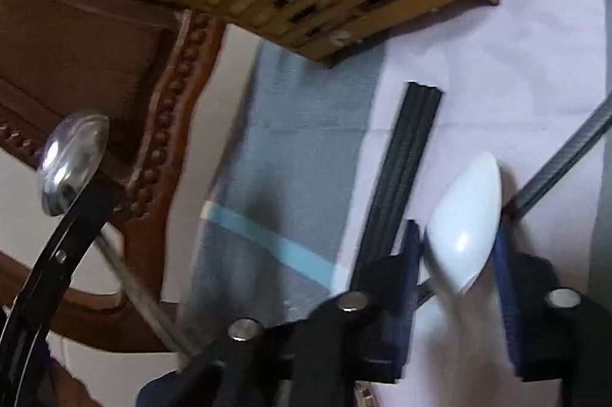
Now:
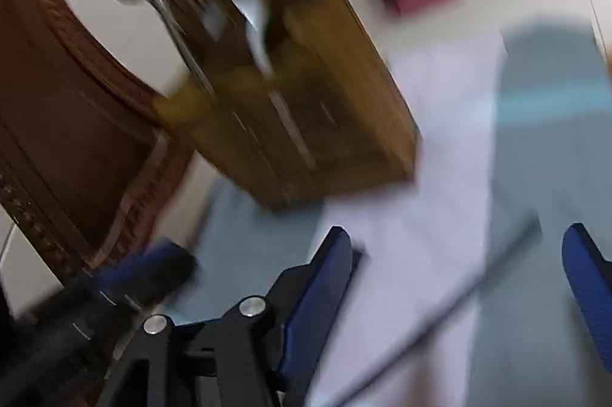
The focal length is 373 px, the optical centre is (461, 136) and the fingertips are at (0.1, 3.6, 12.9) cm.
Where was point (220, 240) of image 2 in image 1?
[269, 113]
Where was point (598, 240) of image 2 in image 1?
out of view
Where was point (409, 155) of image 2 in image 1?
out of view
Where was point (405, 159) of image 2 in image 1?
out of view
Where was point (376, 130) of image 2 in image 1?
out of view
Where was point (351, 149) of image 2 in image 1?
out of view
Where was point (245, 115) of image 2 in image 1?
out of view
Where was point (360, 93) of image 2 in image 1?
out of view
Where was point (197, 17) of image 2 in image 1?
out of view
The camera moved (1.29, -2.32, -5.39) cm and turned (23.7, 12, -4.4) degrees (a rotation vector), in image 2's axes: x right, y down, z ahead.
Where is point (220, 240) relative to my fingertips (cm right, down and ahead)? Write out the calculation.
Same point in image 1: (269, 113)
Lens distortion: too large to triangulate
Depth by eye ≈ 27.6 cm
Right of the camera ≈ -21.7 cm
Down from the camera ≈ 9.4 cm
From the fingertips = (right, down, depth) − fingertips = (-21.7, 9.4, 27.6) − (0.1, 3.6, 12.9) = (-21.8, 5.8, 14.7) cm
Between the fingers? no
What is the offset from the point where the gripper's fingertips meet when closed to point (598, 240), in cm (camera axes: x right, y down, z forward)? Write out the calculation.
Same point in image 1: out of view, so can't triangulate
Depth by eye ≈ 17.1 cm
Right of the camera ≈ 6.8 cm
Down from the camera ≈ 5.2 cm
From the fingertips = (right, down, depth) − fingertips = (6.8, 5.2, 17.1) − (0.1, 3.6, 12.9) = (6.7, 1.6, 4.2) cm
Between the fingers? no
